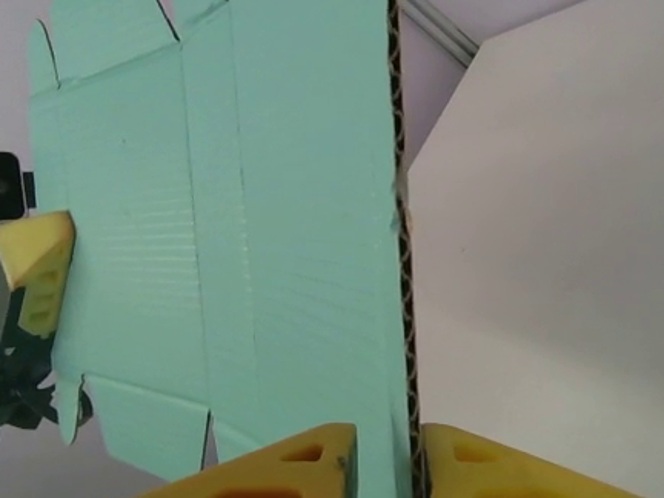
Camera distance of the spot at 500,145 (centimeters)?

Its depth is about 66.0 centimeters.

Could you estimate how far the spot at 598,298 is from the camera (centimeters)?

Estimated at 41.7 centimeters.

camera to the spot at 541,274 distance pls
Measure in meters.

0.485 meters.

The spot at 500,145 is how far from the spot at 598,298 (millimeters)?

My estimate is 287 millimeters.

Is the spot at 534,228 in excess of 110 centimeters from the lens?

Nope.

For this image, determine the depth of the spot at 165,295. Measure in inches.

Somewhere near 9.3 inches.

